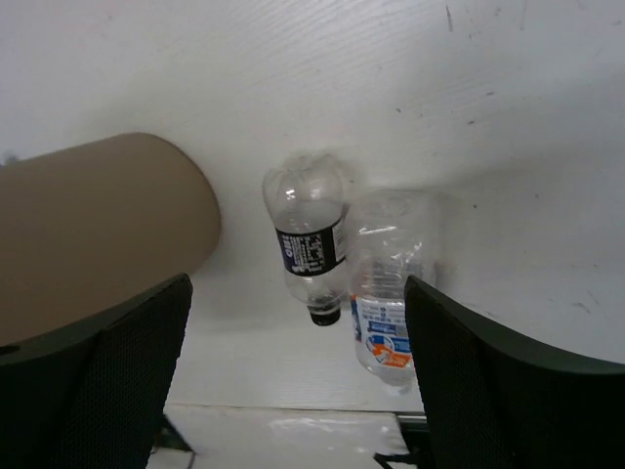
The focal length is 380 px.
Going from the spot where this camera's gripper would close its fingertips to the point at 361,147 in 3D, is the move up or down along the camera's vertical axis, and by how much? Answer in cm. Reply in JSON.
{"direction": "up", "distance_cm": 9.1}

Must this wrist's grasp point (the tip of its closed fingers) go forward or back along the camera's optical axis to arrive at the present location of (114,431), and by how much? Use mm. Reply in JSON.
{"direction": "back", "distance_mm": 56}

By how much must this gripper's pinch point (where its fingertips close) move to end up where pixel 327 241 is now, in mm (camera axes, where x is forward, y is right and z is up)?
(155, 18, 15)

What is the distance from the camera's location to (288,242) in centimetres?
30.6

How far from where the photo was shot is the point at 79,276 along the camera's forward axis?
24.0 centimetres

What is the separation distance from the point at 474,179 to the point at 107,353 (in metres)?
0.27

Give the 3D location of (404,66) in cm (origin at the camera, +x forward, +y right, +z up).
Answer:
(26.8, 6.5, 12.2)

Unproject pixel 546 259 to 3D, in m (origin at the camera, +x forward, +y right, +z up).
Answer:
(0.298, 0.184, -0.015)

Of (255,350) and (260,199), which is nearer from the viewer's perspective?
(260,199)

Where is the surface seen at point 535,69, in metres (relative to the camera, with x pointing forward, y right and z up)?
(0.243, 0.143, 0.110)

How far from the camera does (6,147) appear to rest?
0.46 m

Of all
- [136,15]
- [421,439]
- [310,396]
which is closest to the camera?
[136,15]

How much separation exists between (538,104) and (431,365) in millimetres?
221

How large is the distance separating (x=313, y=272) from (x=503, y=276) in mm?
158

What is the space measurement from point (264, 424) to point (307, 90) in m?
0.47

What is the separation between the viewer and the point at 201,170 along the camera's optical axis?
37.3cm

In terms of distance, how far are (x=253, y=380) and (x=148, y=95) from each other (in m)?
0.37

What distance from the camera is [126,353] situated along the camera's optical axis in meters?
0.10

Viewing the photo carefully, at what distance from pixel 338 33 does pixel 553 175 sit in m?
0.18

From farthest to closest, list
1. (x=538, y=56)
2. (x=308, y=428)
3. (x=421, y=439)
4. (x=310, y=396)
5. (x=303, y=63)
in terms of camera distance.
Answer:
(x=308, y=428), (x=310, y=396), (x=421, y=439), (x=303, y=63), (x=538, y=56)

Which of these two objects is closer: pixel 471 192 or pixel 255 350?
pixel 471 192

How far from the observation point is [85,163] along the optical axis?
0.29m

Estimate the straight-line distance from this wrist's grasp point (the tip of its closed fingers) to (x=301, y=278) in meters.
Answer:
0.17

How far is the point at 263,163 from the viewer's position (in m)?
0.35

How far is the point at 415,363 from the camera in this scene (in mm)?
130

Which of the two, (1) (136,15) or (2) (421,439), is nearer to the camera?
(1) (136,15)

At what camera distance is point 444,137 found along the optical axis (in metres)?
0.28
